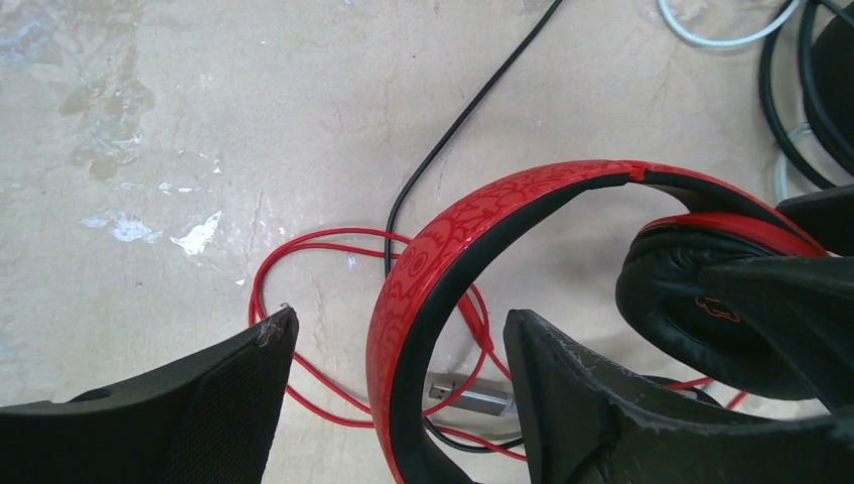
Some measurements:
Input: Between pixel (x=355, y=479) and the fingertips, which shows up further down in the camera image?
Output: Pixel (x=355, y=479).
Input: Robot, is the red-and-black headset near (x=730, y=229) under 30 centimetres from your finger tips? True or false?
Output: True.
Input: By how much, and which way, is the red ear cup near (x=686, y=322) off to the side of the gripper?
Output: Right by 11.7 centimetres.
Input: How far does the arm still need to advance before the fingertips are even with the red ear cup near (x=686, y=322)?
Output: 2.0 centimetres.
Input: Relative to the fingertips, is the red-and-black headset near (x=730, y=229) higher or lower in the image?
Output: Higher.
